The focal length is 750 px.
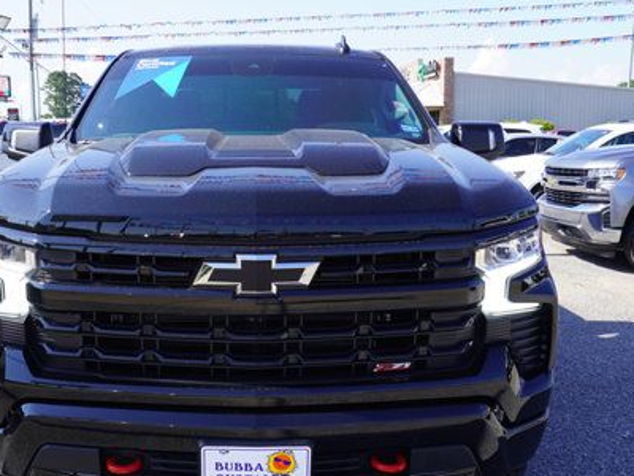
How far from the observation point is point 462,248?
225 cm

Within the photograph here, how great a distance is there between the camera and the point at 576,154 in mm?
9051

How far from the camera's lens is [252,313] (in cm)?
212

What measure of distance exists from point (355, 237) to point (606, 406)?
2659 mm

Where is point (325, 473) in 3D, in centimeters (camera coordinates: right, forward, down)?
(3, 220, 69)

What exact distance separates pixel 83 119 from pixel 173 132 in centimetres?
74

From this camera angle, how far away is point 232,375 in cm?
218

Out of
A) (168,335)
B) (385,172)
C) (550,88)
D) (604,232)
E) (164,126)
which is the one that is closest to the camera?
(168,335)

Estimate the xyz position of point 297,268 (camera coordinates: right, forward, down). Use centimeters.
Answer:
(-6, 213, 9)

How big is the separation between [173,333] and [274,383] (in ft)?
1.07

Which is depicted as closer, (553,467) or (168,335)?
(168,335)

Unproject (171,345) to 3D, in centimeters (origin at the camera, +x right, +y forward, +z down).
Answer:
(-42, 217, 31)

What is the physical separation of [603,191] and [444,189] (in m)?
6.60

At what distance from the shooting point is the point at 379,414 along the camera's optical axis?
218 cm

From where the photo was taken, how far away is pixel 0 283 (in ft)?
7.33

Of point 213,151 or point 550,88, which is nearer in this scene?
point 213,151

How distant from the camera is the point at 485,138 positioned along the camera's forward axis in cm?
379

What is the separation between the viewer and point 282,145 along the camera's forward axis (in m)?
2.82

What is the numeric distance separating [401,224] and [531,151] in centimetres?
1392

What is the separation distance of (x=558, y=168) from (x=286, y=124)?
6299 mm

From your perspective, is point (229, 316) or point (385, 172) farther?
point (385, 172)

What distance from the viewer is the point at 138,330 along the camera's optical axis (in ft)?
7.05

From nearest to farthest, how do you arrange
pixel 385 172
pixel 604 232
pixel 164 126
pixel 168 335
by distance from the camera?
1. pixel 168 335
2. pixel 385 172
3. pixel 164 126
4. pixel 604 232
